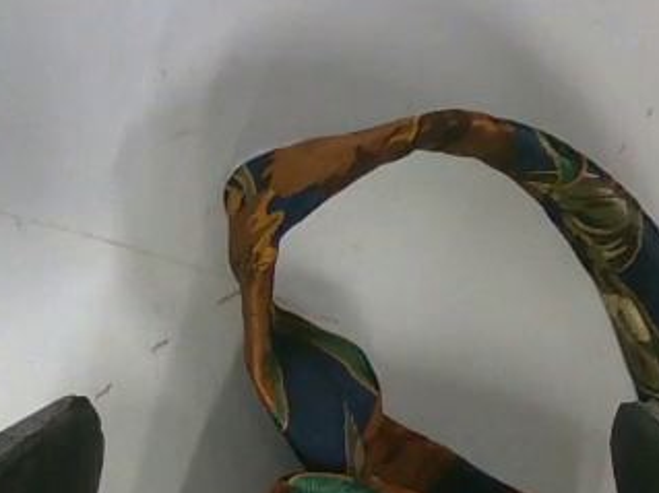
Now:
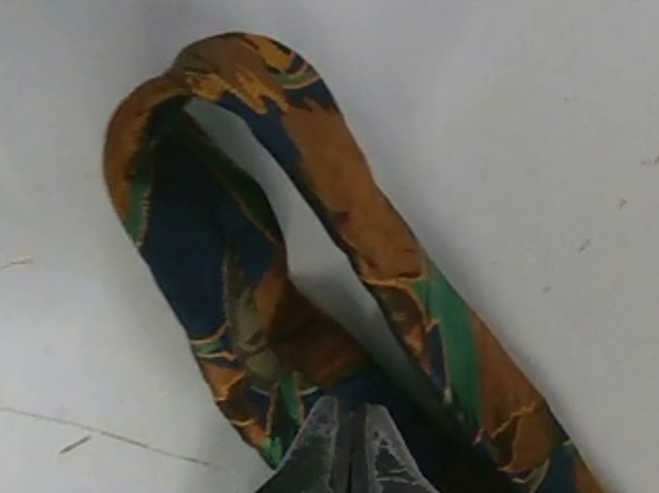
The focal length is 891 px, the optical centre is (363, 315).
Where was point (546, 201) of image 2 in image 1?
[589, 106]
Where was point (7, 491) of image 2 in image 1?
[176, 335]
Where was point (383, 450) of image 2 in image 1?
on the gripper
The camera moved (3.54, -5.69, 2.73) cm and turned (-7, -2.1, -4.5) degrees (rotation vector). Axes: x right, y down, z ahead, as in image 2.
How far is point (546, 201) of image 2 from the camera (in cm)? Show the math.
In image 1: (589, 106)
Lens distortion: small
Without the rotation = (589, 106) rotated by (7, 2.1, 4.5) degrees = (654, 5)
Shift in y = 5 - 201 = -196 px
Pixels from centre = 5 - 315 = -310 px
Depth = (focal length · move down - pixels from centre · move ahead) / shift = (891 · (-5.69) - (-310) · 2.73) / (-196) = (-5069.79 - (-846.3)) / (-196) = -4223.49 / (-196) = 21.5 cm
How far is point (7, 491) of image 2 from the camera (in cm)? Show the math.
In image 1: (176, 335)
Lens distortion: small
Without the rotation = (176, 335) rotated by (7, 2.1, 4.5) degrees = (212, 213)
Shift in y = 213 - 491 = -278 px
Pixels from centre = 213 - 315 = -102 px
Depth = (focal length · move down - pixels from centre · move ahead) / shift = (891 · (-5.69) - (-102) · 2.73) / (-278) = (-5069.79 - (-278.46)) / (-278) = -4791.33 / (-278) = 17.2 cm
